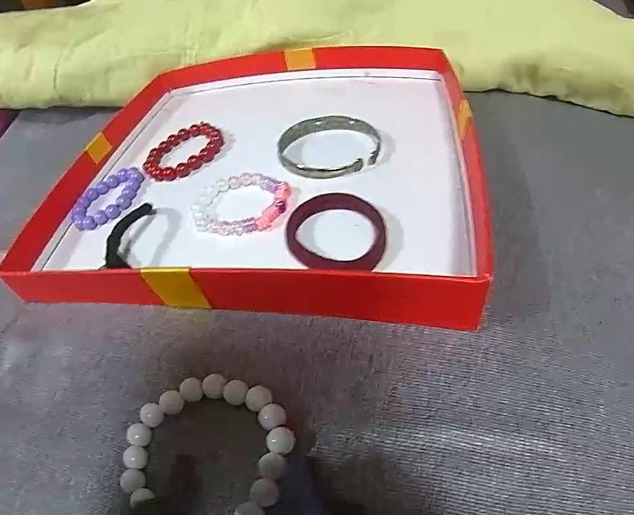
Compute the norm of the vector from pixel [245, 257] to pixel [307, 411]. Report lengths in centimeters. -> Approximately 8.6 cm
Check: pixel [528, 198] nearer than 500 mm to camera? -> Yep
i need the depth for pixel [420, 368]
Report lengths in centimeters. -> Approximately 14.9 cm
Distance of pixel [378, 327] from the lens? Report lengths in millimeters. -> Approximately 164 mm
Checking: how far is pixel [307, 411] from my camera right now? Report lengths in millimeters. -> Approximately 141 mm
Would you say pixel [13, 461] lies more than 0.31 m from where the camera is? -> Nope
